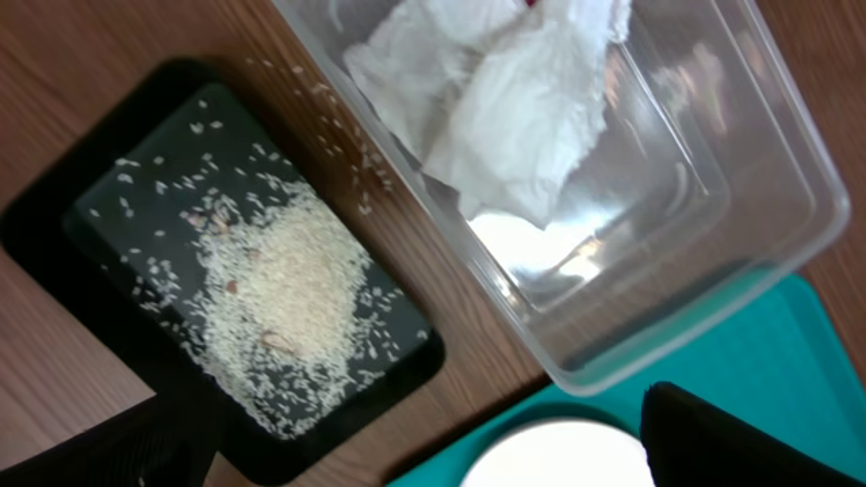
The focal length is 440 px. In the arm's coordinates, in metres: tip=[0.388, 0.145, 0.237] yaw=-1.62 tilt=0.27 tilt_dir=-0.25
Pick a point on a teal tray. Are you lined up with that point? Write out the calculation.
Teal tray: pixel (765, 365)
Spot straight below the gripper: (416, 225)
Gap right in the picture ≈ 0.296 m
Gap up in the picture ≈ -0.119 m
Picture right, in the arm's axes = (cos(yaw), sin(yaw)) = (cos(-1.62), sin(-1.62)) = (-0.049, -0.999)
Picture up, in the arm's axes = (-sin(yaw), cos(yaw)) = (0.999, -0.049)
Move = gap right × picture right + gap up × picture up = 0.296 × (-0.049, -0.999) + (-0.119) × (0.999, -0.049) = (-0.133, -0.290) m
Goal = tip + move = (0.388, 0.145) + (-0.133, -0.290) = (0.255, -0.145) m
Distance to move = √((-0.133)² + (-0.290)²) = 0.319 m
Lined up (within 0.02 m)? 0.319 ≥ 0.02, so no
